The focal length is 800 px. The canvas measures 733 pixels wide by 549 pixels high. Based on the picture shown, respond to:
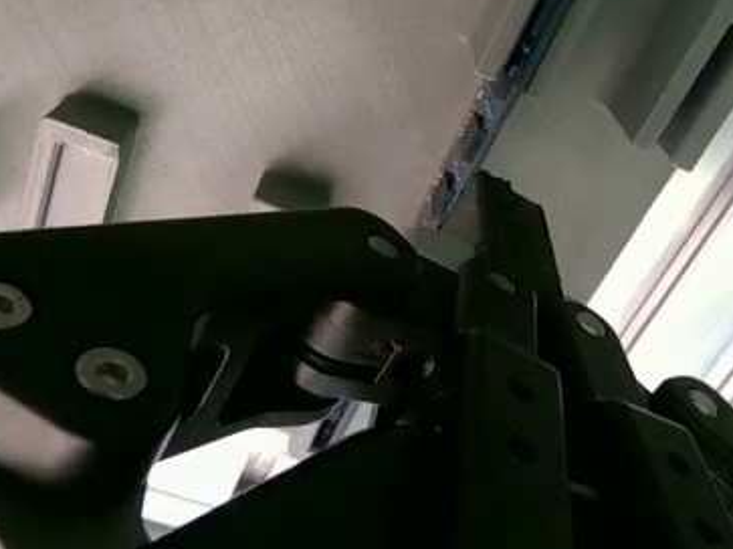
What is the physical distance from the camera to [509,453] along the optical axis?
0.273ft

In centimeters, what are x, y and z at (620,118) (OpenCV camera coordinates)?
(5.5, -3.4, 17.0)

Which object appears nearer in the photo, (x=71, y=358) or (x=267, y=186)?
(x=71, y=358)

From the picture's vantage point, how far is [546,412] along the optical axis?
93 millimetres

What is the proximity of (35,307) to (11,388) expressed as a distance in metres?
0.011

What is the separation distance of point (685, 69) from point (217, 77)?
0.329 ft

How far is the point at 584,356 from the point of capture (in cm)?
11.7

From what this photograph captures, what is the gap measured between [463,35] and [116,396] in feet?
0.410

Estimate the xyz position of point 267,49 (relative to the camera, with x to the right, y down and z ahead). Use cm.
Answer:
(-2.1, -4.9, 17.8)

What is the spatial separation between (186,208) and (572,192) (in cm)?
9.4

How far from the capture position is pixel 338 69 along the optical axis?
18.0 cm

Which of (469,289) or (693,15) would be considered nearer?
(469,289)

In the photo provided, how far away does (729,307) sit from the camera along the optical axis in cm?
21.3

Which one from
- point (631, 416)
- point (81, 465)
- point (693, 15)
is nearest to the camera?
point (81, 465)

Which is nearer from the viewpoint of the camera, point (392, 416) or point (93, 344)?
point (93, 344)

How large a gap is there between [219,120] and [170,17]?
24mm

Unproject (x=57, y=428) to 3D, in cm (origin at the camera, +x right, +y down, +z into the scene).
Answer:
(-2.7, 1.4, 7.2)

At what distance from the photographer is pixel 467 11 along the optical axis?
0.172m

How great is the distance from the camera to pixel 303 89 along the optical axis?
18.3 cm

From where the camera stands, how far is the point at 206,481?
257 millimetres

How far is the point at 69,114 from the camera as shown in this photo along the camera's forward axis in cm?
18.2

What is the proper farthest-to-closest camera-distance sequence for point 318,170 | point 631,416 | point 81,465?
point 318,170, point 631,416, point 81,465

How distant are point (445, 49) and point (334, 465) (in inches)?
4.65
